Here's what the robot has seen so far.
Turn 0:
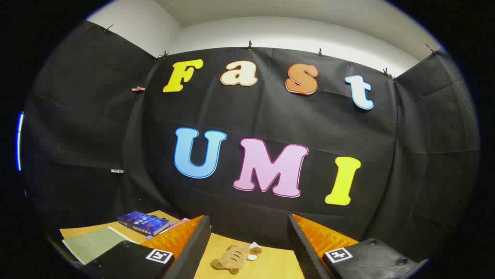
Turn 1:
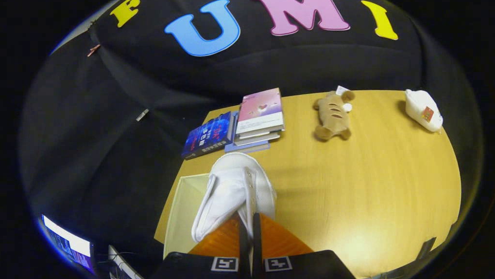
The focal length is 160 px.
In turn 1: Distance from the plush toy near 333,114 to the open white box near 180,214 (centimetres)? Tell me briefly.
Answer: roughly 55.7 centimetres
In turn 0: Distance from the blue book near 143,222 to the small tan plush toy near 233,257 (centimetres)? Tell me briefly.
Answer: The distance is about 48.9 centimetres.
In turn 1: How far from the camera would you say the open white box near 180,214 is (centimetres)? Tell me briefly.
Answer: I'd say 32.8 centimetres.
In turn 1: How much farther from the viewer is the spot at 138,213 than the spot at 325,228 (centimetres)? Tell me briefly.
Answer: My estimate is 44.9 centimetres.
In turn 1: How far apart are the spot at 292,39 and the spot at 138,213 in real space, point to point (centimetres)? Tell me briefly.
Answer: roughly 136.8 centimetres
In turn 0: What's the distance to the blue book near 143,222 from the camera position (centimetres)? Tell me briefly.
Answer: That's 57.0 centimetres.
